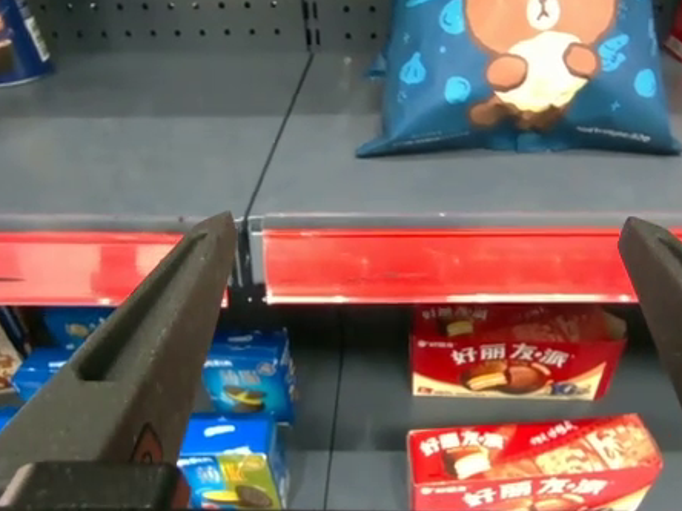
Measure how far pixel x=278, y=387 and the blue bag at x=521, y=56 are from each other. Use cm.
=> 46.3 centimeters.
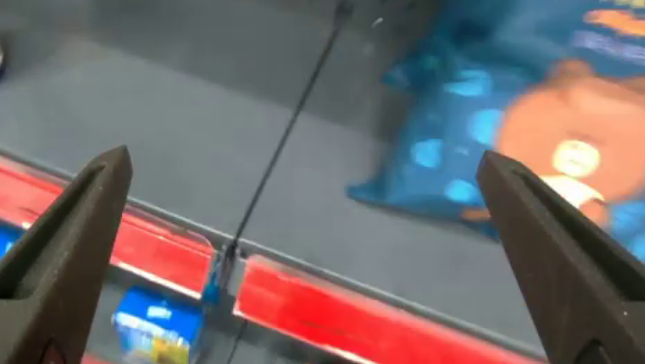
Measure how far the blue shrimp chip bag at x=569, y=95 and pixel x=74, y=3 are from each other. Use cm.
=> 41.9 centimeters.
